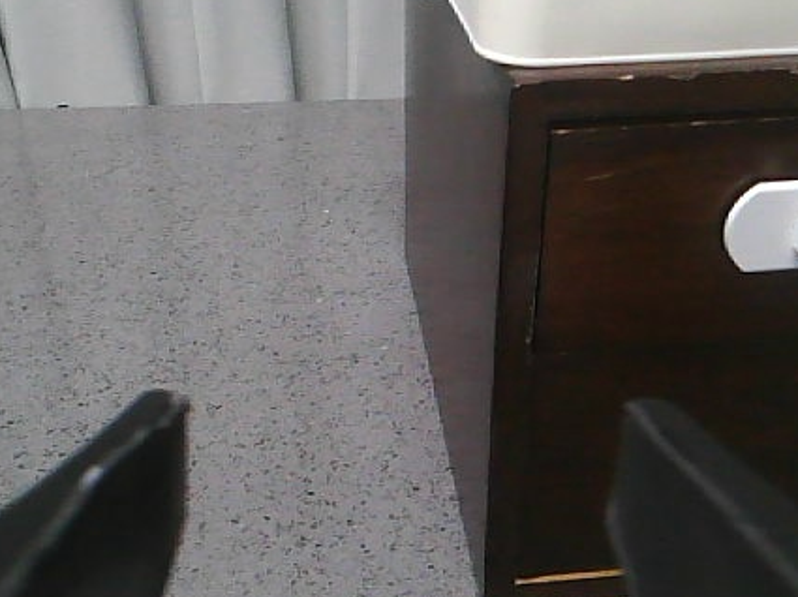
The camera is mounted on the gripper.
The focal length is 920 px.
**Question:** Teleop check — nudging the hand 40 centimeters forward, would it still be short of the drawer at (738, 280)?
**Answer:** No.

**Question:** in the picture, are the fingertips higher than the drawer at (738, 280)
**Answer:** No.

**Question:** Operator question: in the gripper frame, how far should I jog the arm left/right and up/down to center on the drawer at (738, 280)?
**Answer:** Right 0.106 meters / down 0.054 meters.

